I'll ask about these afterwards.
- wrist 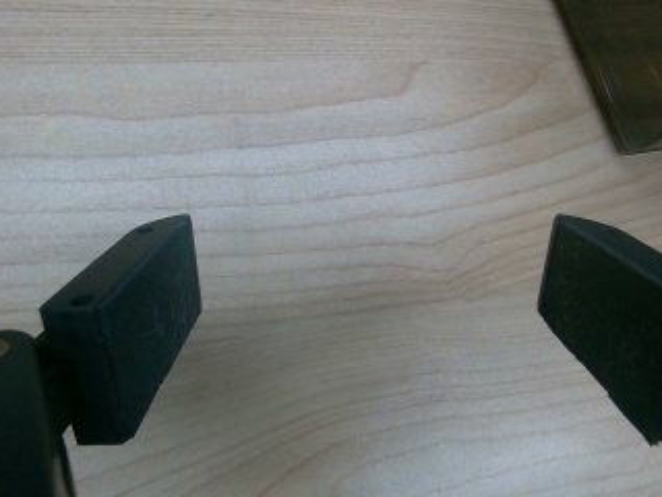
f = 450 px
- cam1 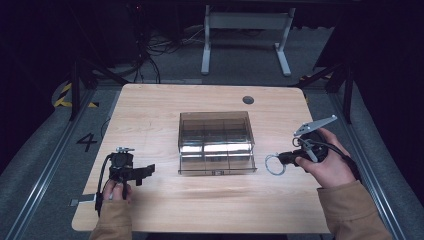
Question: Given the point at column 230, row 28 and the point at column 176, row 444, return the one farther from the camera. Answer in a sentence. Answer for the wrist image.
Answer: Depth comparison of the point at column 230, row 28 and the point at column 176, row 444: the farther is the point at column 230, row 28.

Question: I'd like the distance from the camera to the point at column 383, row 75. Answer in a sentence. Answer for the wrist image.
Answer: The camera is separated from the point at column 383, row 75 by 155 mm.

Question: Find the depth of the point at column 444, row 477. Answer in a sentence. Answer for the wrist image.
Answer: From where the picture was taken, the point at column 444, row 477 is about 121 mm away.

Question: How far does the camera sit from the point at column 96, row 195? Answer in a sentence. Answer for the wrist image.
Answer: The camera is separated from the point at column 96, row 195 by 124 mm.

